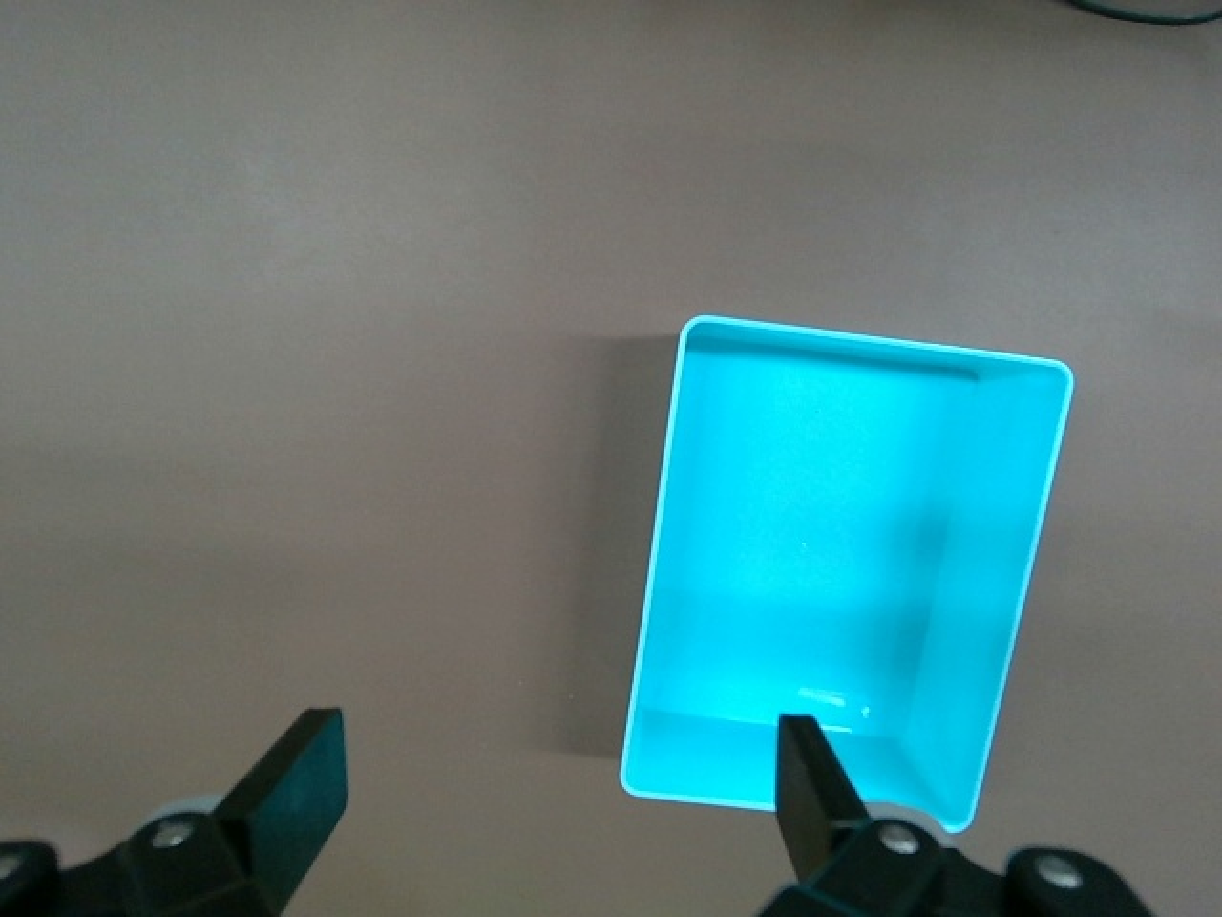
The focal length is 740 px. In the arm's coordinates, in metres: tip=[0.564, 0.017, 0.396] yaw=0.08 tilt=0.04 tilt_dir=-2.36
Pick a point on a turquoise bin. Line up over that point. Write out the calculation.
Turquoise bin: pixel (854, 488)
Spot straight below the gripper: (611, 465)
Gap right in the picture ≈ 0.184 m
Gap up in the picture ≈ -0.020 m
Picture right, in the arm's axes = (cos(yaw), sin(yaw)) = (cos(0.08), sin(0.08)) = (0.997, 0.080)
Picture up, in the arm's axes = (-sin(yaw), cos(yaw)) = (-0.080, 0.997)
Move = gap right · picture right + gap up · picture up = 0.184 · (0.997, 0.080) + (-0.020) · (-0.080, 0.997) = (0.185, -0.005) m
Goal = tip + move = (0.564, 0.017) + (0.185, -0.005) = (0.749, 0.012) m
Length of the move = √(0.185² + (-0.005)²) = 0.185 m
Lined up before the move (within 0.02 m)? 0.185 ≥ 0.02, so no
